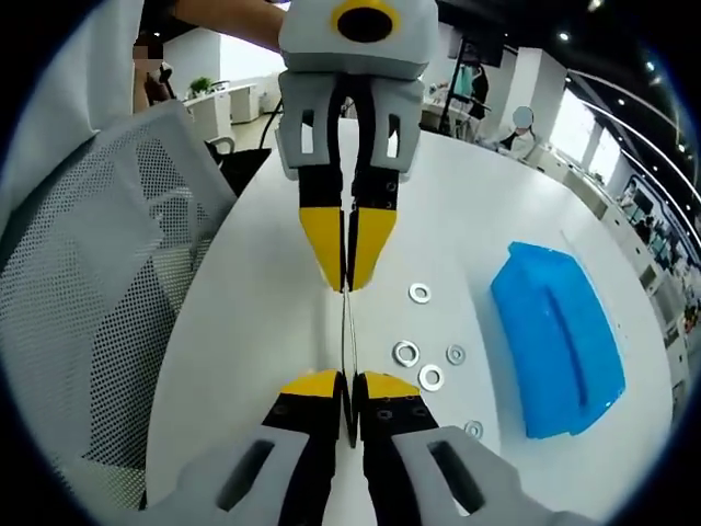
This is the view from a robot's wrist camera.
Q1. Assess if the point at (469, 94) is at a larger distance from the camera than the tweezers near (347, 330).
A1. Yep.

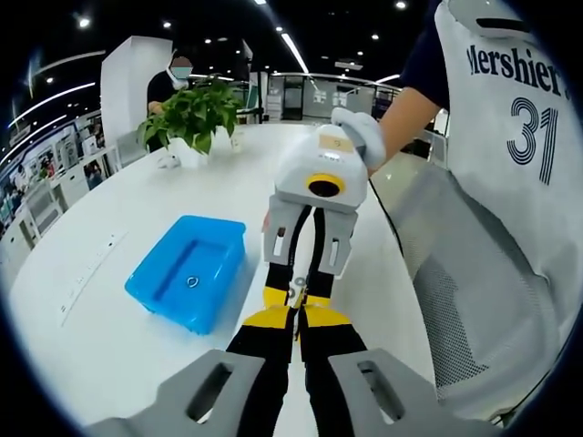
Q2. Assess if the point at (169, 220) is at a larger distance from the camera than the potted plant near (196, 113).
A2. Nope.

